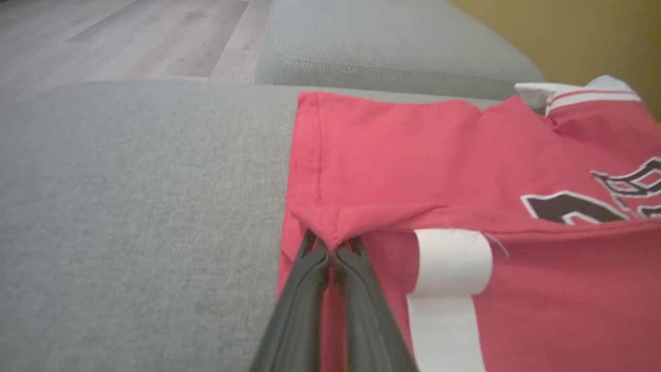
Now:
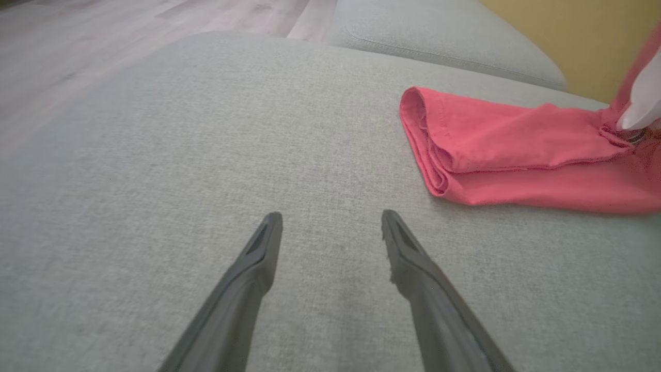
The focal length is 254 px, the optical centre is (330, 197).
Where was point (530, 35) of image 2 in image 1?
[492, 26]
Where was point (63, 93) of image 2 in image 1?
out of view
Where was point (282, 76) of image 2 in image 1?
[113, 200]
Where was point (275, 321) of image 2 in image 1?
out of view
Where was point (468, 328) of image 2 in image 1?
on the gripper
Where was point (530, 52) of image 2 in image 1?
[502, 50]
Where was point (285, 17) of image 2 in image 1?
[222, 24]
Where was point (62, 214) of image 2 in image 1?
out of view
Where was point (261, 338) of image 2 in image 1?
out of view
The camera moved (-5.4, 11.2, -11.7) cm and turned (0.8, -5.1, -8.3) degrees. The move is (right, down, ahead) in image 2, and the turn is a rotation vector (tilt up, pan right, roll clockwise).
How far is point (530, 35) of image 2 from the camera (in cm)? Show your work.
In image 1: (492, 26)
Lens distortion: too large to triangulate
Depth ≈ 73.9 cm
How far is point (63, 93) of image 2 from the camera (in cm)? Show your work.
In image 1: out of view, so can't triangulate
Depth ≈ 78.8 cm
